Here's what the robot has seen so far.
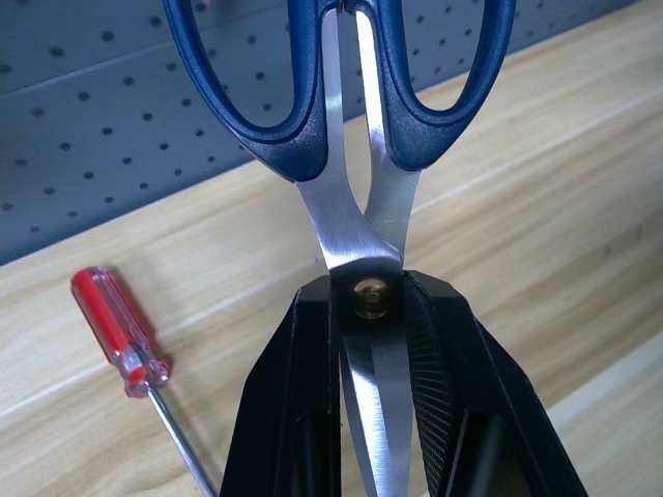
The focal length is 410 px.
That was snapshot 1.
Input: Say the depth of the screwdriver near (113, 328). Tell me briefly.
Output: 0.222 m.
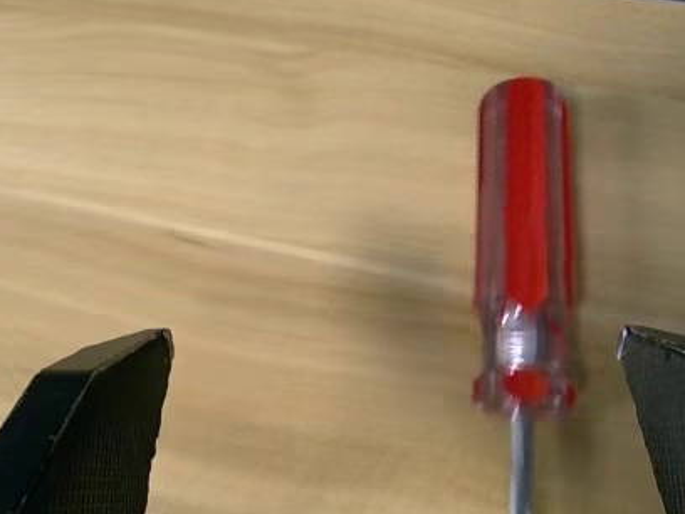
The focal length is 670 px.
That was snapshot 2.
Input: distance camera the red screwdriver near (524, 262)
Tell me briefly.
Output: I'd estimate 0.157 m.
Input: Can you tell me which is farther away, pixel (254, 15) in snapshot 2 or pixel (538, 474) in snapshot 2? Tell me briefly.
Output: Pixel (254, 15) in snapshot 2 is more distant.
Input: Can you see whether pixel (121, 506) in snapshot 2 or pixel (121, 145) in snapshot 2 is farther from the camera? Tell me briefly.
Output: Pixel (121, 145) in snapshot 2 lies farther out.
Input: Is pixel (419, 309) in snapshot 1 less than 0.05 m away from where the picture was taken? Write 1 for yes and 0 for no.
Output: 0
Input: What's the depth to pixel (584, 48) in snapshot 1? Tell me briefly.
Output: About 0.343 m.
